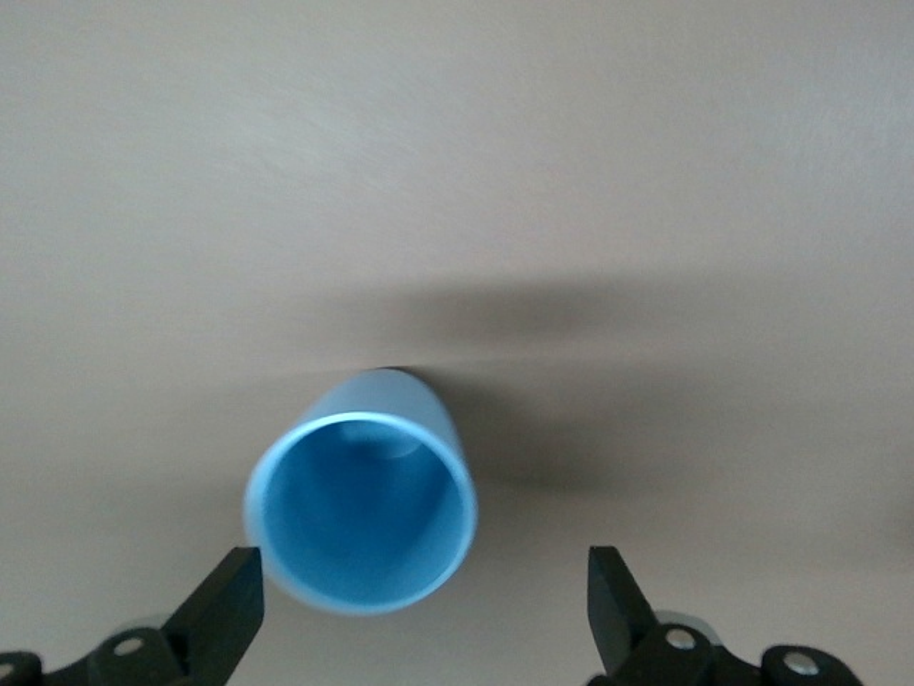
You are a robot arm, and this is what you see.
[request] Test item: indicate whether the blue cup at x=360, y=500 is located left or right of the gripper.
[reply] left
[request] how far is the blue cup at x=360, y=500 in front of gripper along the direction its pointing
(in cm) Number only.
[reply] 9.1
